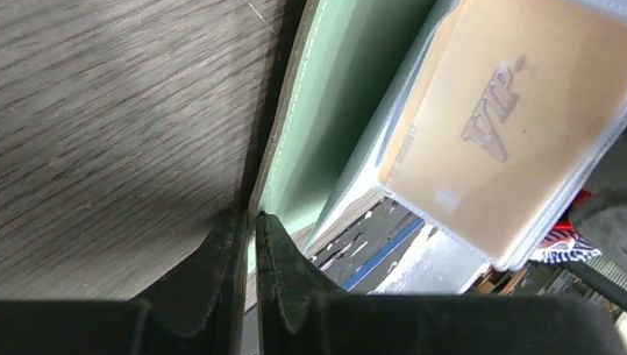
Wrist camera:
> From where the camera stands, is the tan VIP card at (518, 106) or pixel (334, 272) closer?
The tan VIP card at (518, 106), it seems.
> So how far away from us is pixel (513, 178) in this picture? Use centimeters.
The depth is 16.1 cm.
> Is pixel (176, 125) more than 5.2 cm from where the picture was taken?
Yes
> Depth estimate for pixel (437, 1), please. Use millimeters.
Pixel (437, 1) sits about 151 mm away.
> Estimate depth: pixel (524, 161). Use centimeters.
Depth: 15.7 cm.
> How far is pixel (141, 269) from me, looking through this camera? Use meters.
About 0.128 m from the camera.
